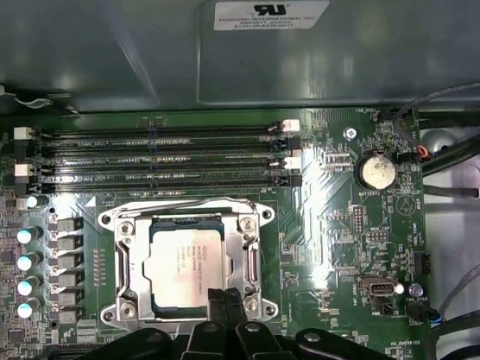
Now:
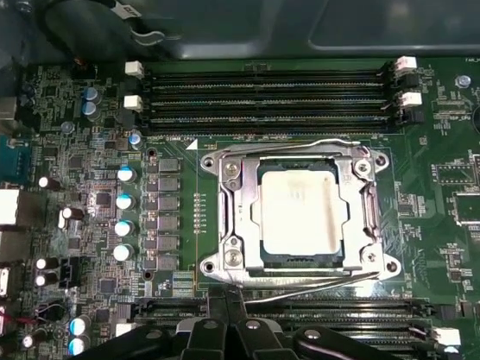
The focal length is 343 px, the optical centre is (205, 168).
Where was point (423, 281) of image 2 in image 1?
[297, 320]
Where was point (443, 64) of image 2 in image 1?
[334, 115]
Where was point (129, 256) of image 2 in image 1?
[34, 310]
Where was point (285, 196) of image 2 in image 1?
[174, 254]
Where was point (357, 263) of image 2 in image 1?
hidden
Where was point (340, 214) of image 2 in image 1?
[225, 268]
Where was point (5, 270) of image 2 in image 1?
out of view
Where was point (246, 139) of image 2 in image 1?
[142, 195]
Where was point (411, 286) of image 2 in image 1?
[286, 325]
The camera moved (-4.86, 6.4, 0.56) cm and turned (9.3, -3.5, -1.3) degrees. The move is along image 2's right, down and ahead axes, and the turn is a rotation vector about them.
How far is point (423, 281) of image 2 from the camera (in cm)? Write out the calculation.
Same point in image 1: (297, 320)
Lens distortion: small
Without the rotation = (297, 320) rotated by (-9.3, 3.5, 1.3) degrees = (325, 399)
Parallax in y = 399 - 281 = 118 px
Pixels from centre = 399 - 168 = 231 px
Depth = (focal length × move down - pixels from centre × move ahead) / parallax = (343 × 6.4 - 231 × 0.56) / 118 = (2195.2 - 129.36) / 118 = 2065.84 / 118 = 17.5 cm
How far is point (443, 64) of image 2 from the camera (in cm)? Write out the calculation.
Same point in image 1: (334, 115)
Lens distortion: small
Without the rotation = (334, 115) rotated by (-9.3, 3.5, 1.3) degrees = (357, 174)
Parallax in y = 174 - 64 = 110 px
Pixels from centre = 174 - 168 = 6 px
Depth = (focal length × move down - pixels from centre × move ahead) / parallax = (343 × 6.4 - 6 × 0.56) / 110 = (2195.2 - 3.36) / 110 = 2191.84 / 110 = 19.9 cm
